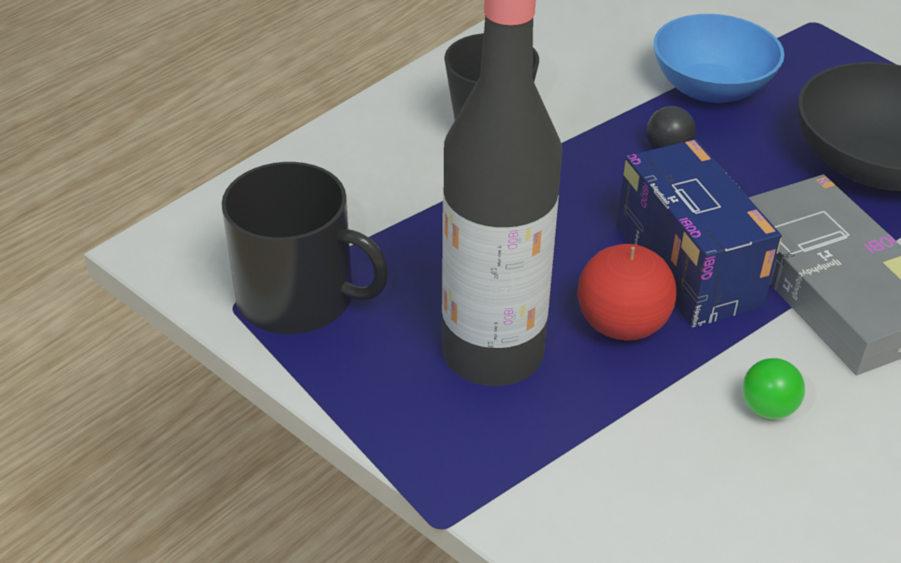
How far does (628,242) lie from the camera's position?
999 millimetres

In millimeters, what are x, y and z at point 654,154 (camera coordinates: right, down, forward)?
(160, -100, 965)

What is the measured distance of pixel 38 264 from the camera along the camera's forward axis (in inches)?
79.83

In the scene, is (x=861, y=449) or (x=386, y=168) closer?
(x=861, y=449)

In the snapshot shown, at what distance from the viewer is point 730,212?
915 millimetres

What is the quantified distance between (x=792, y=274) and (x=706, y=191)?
91 millimetres

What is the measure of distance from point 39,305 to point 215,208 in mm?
1039

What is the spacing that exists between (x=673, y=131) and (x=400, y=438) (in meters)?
0.389

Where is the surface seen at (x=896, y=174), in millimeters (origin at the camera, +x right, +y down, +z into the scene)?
(362, -87, 1000)

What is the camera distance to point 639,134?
1111mm

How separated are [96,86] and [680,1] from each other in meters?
1.463

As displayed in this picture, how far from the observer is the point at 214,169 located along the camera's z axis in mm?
2218

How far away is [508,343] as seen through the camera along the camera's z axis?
2.811 ft

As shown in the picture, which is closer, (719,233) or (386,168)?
(719,233)

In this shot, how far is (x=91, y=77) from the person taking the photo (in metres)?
2.429

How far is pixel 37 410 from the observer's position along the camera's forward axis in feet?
5.897

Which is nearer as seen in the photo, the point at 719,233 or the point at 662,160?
the point at 719,233

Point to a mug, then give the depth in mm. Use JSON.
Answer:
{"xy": [298, 265], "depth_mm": 876}
